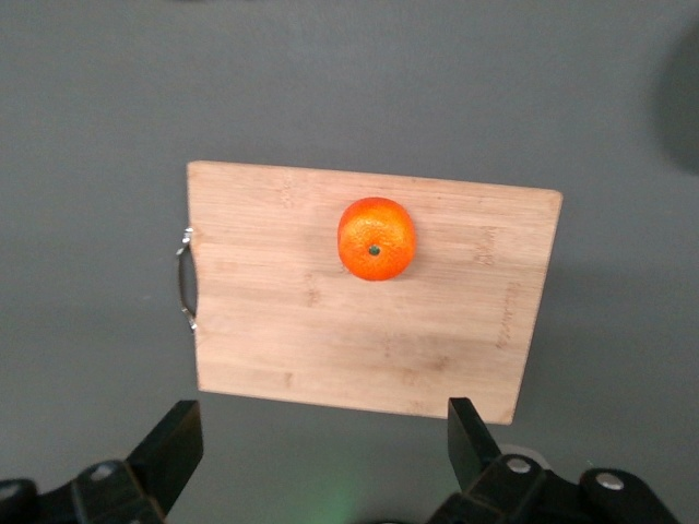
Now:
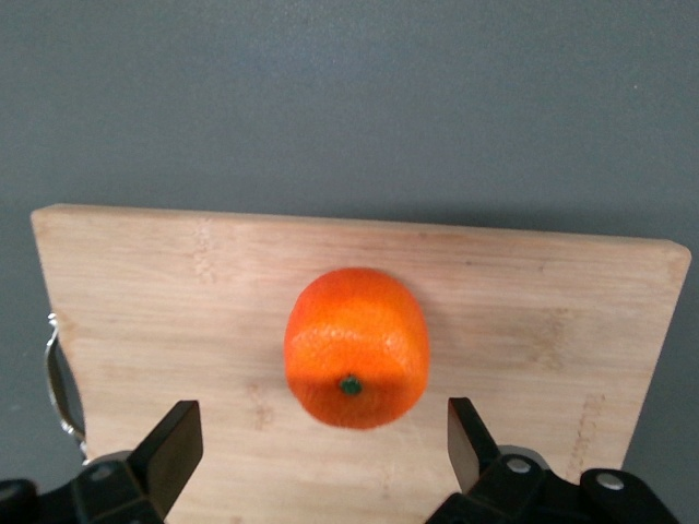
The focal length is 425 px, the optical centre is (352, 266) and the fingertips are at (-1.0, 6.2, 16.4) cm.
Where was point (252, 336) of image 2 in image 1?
[311, 242]
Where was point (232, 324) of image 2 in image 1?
[300, 234]
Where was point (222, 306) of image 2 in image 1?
[295, 222]
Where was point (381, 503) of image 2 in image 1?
[384, 360]
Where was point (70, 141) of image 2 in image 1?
[212, 123]
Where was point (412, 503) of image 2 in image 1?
[404, 360]
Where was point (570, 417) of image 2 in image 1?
[499, 297]
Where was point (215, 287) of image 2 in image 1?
[292, 210]
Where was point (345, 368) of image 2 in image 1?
[372, 240]
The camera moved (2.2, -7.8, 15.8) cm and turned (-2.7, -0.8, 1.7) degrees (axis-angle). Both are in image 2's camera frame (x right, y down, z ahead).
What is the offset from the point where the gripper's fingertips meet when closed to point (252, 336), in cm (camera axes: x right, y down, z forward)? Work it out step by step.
Match in image 1: (311, 242)
Lens distortion: small
Corrected for the turn = (311, 242) rotated by (2.7, 0.8, -1.7) degrees = (316, 223)
Parallax in y = 223 - 336 = -113 px
Pixels from centre = 223 - 266 = -43 px
Depth = (focal length * move down - pixels from centre * move ahead) / parallax = (425 * (-7.8) - (-43) * 15.8) / (-113) = (-3315 - (-679.4)) / (-113) = -2635.6 / (-113) = 23.3 cm
Right of the camera = (x - centre x) * depth / focal length = (252 - 352) * 23.3 / 425 = -5.5 cm
Down from the camera = (y - centre y) * depth / focal length = (336 - 266) * 23.3 / 425 = 3.8 cm
From the fingertips = (right, down, depth) - fingertips = (-5.5, 3.8, 23.3) - (-1.0, 6.2, 16.4) = (-4.5, -2.4, 6.9) cm
Is that point where the fingertips would close? no
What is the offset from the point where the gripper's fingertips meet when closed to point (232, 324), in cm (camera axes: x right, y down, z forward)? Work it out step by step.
Match in image 1: (300, 234)
Lens distortion: small
Corrected for the turn = (300, 234) rotated by (2.7, 0.8, -1.7) degrees = (305, 215)
Parallax in y = 215 - 324 = -109 px
Pixels from centre = 215 - 266 = -51 px
Depth = (focal length * move down - pixels from centre * move ahead) / parallax = (425 * (-7.8) - (-51) * 15.8) / (-109) = (-3315 - (-805.8)) / (-109) = -2509.2 / (-109) = 23.0 cm
Right of the camera = (x - centre x) * depth / focal length = (232 - 352) * 23.0 / 425 = -6.5 cm
Down from the camera = (y - centre y) * depth / focal length = (324 - 266) * 23.0 / 425 = 3.1 cm
From the fingertips = (right, down, depth) - fingertips = (-6.5, 3.1, 23.0) - (-1.0, 6.2, 16.4) = (-5.5, -3.1, 6.6) cm
Is that point where the fingertips would close? no
